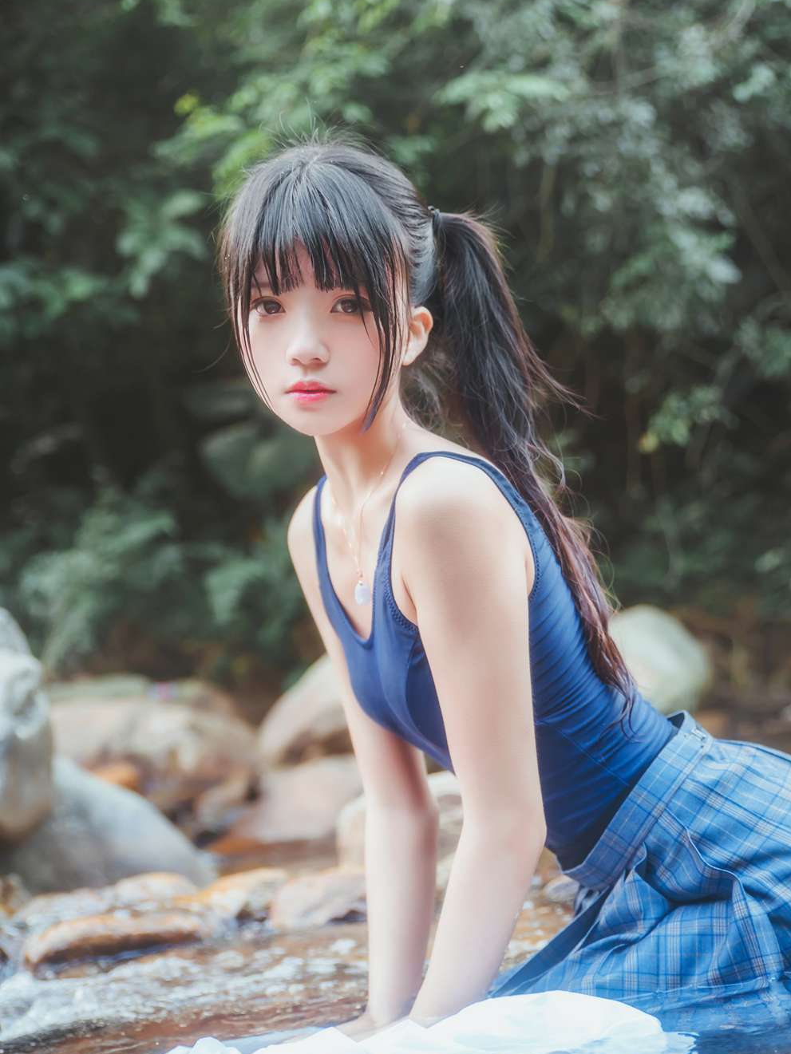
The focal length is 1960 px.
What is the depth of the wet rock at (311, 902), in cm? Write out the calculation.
Opposite edges: (270, 907), (365, 891)
Physical size: about 10.3 cm
Size in pixels = sqrt((365 - 270)^2 + (907 - 891)^2) = 96 px
Depth = focal length * physical size / size in pixels = 1960 * 10.3 / 96 = 210.3 cm
